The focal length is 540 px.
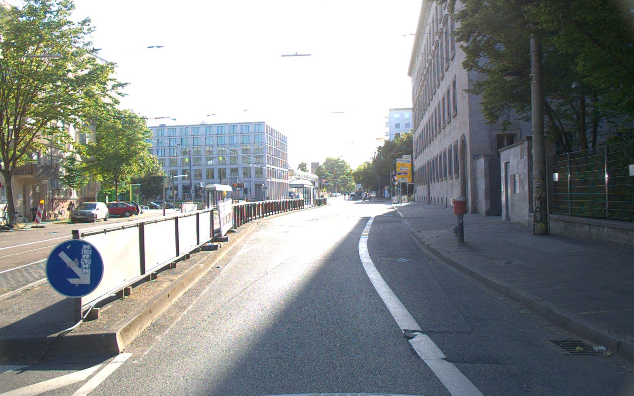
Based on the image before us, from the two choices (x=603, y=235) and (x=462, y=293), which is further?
(x=603, y=235)

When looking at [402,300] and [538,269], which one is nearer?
[402,300]

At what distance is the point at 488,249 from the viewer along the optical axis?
12735 millimetres

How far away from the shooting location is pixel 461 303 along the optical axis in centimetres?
781

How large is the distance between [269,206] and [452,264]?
27276 mm

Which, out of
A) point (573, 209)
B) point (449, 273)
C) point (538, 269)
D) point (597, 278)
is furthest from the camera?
point (573, 209)

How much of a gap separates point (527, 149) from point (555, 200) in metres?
1.99

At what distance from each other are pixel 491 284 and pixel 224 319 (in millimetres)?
4899

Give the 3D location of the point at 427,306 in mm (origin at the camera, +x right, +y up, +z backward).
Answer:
(1537, -1436, -7425)

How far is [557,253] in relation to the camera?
1133 centimetres

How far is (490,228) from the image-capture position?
18415mm

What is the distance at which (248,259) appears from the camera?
12.8 m

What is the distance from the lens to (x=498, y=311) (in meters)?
7.26

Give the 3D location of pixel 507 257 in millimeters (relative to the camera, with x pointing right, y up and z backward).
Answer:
(4071, -1200, -11421)

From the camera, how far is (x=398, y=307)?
7.33 m

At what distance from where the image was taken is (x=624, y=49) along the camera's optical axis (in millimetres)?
10802

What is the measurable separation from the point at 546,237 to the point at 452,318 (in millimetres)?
8581

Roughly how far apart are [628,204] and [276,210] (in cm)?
2981

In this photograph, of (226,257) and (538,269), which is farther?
(226,257)

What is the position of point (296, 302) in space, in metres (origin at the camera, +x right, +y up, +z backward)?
(-0.30, -1.42, -7.62)

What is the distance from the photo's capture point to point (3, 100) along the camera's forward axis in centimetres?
3241

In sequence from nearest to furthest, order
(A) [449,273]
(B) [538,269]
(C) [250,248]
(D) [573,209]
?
(B) [538,269] < (A) [449,273] < (C) [250,248] < (D) [573,209]

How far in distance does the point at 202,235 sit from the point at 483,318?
8.48 metres
